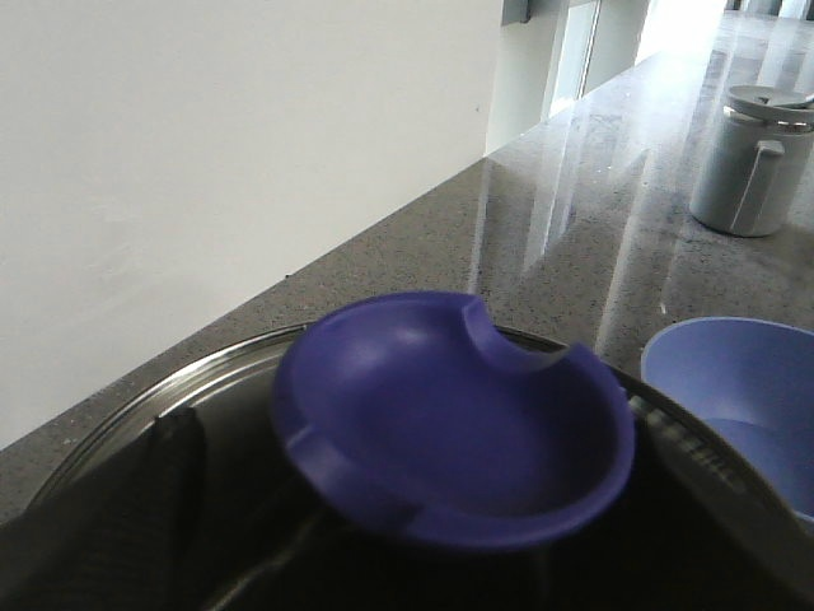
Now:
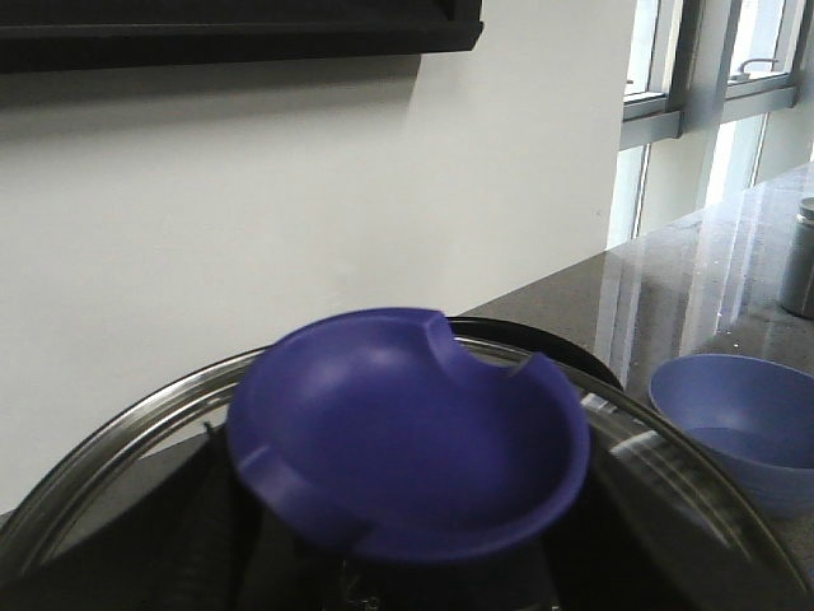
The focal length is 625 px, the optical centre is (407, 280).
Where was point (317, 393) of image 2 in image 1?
moved
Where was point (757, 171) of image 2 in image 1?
[587, 68]
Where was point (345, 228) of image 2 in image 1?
[103, 137]
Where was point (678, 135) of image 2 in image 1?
[526, 18]
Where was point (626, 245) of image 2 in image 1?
[506, 148]
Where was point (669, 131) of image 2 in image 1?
[517, 13]
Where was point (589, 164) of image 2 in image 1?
[471, 40]
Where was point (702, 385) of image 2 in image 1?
[684, 356]
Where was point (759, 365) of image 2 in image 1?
[761, 324]
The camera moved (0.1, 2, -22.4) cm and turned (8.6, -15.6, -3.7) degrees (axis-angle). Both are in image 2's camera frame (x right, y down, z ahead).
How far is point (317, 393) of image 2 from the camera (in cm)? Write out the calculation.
Same point in image 1: it moved, so can't triangulate
Depth by eye: about 11.3 cm
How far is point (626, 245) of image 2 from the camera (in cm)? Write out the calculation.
Same point in image 1: (506, 148)
Lens distortion: small
Corrected for the turn = (506, 148) rotated by (-8.6, 15.6, 3.7) degrees = (695, 250)
Disparity in x = 695 - 626 = 69 px
Pixels from centre = 695 - 407 = 288 px
Depth = (focal length * move right - pixels from centre * move ahead) / disparity = (625 * 0.1 - 288 * (-22.4)) / 69 = (62.5 - (-6451.2)) / 69 = 6513.7 / 69 = 94.4 cm
